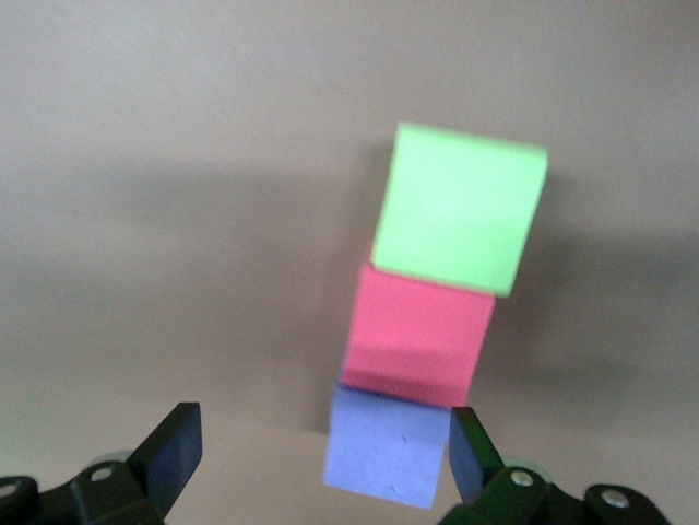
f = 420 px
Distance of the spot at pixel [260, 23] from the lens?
Close to 0.219 m.

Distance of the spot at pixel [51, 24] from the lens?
Close to 0.232 m.

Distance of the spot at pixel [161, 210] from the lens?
Close to 0.256 m.

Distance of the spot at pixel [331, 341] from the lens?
Close to 0.266 m.

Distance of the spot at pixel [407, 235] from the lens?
Close to 0.179 m.

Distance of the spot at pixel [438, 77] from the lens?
Close to 0.214 m.

